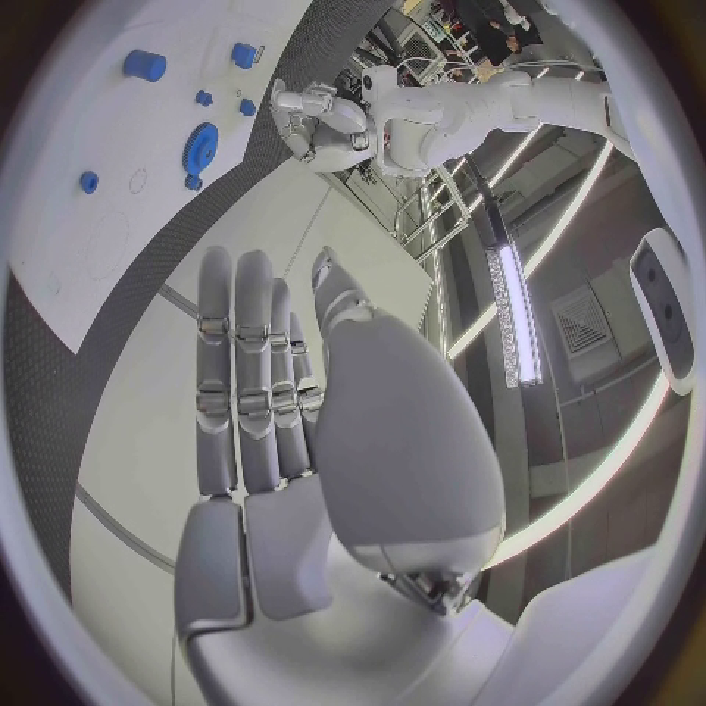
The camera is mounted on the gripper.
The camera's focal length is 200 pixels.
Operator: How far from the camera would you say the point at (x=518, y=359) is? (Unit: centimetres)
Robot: 43.8 centimetres.
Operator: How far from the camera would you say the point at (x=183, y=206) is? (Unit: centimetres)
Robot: 20.7 centimetres.
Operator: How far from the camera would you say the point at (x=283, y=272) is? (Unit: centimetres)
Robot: 114.5 centimetres.
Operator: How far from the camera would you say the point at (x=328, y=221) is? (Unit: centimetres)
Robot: 116.3 centimetres.
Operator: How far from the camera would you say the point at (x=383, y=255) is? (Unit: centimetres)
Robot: 125.7 centimetres.
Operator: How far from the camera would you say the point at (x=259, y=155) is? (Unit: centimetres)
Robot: 35.3 centimetres.
